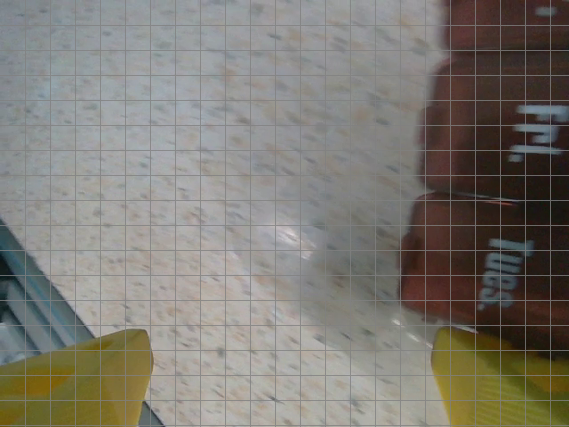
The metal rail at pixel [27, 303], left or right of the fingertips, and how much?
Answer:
178 mm to the left
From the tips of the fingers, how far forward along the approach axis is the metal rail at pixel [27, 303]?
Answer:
115 mm
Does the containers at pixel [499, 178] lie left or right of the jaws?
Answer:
right
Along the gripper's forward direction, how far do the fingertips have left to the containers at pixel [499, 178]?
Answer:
7 mm
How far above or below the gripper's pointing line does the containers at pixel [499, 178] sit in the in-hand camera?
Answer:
45 mm up
